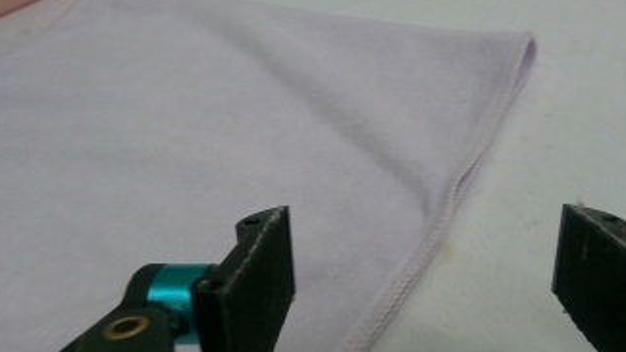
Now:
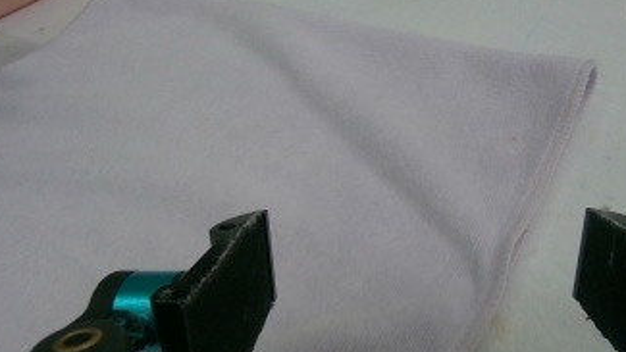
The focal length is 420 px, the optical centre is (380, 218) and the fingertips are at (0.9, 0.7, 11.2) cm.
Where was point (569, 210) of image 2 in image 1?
[511, 158]
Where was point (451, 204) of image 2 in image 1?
[404, 152]
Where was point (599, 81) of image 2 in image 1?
[540, 54]
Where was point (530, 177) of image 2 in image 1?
[475, 130]
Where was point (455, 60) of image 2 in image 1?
[412, 40]
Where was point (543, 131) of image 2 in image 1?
[488, 92]
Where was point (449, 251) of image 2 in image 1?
[402, 191]
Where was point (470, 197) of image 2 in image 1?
[422, 147]
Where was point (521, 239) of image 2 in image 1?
[464, 178]
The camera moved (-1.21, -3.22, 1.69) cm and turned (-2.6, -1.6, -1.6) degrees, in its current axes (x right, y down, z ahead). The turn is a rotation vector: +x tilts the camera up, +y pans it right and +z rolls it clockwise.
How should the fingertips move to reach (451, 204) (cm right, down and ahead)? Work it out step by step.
In image 1: (404, 152)
Lens distortion: small
Corrected for the turn = (404, 152) rotated by (2.6, 1.6, 1.6) degrees = (418, 133)
Disparity in y = 133 − 204 = -71 px
Pixels from centre = 133 − 218 = -85 px
Depth = (focal length × move down − pixels from centre × move ahead) / disparity = (420 × (-3.22) − (-85) × 1.69) / (-71) = (-1352.4 − (-143.65)) / (-71) = -1208.75 / (-71) = 17.0 cm
Right of the camera = (x − centre x) × depth / focal length = (451 − 380) × 17.0 / 420 = 2.9 cm
Down from the camera = (y − centre y) × depth / focal length = (204 − 218) × 17.0 / 420 = -0.6 cm
Offset = (right, down, depth) − fingertips = (2.9, -0.6, 17.0) − (0.9, 0.7, 11.2) = (2.0, -1.3, 5.8) cm
Between the fingers? no
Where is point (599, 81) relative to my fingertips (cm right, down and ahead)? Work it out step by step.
In image 1: (540, 54)
Lens distortion: small
Corrected for the turn = (540, 54) rotated by (2.6, 1.6, 1.6) degrees = (562, 34)
Disparity in y = 34 − 81 = -47 px
Pixels from centre = 34 − 218 = -184 px
Depth = (focal length × move down − pixels from centre × move ahead) / disparity = (420 × (-3.22) − (-184) × 1.69) / (-47) = (-1352.4 − (-310.96)) / (-47) = -1041.44 / (-47) = 22.2 cm
Right of the camera = (x − centre x) × depth / focal length = (599 − 380) × 22.2 / 420 = 11.6 cm
Down from the camera = (y − centre y) × depth / focal length = (81 − 218) × 22.2 / 420 = -7.2 cm
Offset = (right, down, depth) − fingertips = (11.6, -7.2, 22.2) − (0.9, 0.7, 11.2) = (10.7, -7.9, 11.0) cm
Between the fingers? no
